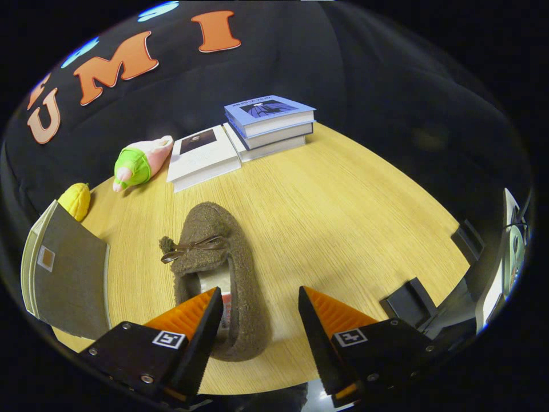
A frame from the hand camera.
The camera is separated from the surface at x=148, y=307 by 18.7 cm.
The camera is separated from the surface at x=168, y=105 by 52.4 cm.
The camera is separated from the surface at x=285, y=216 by 27.7 cm.
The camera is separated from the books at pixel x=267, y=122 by 33.8 cm.
